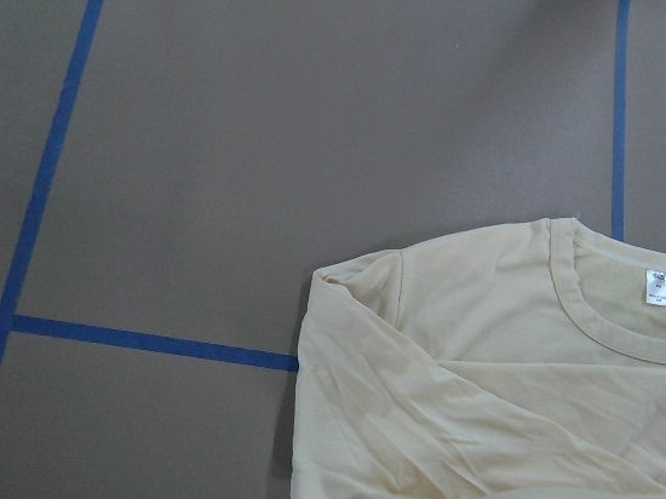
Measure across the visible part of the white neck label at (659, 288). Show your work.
Actual size ≈ 2.2 cm
Edge pixels: (659, 271), (659, 304)
Size in pixels = 304 - 271 = 33 px
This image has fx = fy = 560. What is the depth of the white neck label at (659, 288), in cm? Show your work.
Depth = focal length × actual size / size in pixels = 560 × 2.2 / 33 = 37.3 cm
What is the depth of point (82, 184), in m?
0.296
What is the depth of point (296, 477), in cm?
27.2
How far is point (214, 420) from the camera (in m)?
0.285
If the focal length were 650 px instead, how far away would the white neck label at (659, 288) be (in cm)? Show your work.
Depth = focal length × actual size / size in pixels = 650 × 2.2 / 33 = 43.3 cm
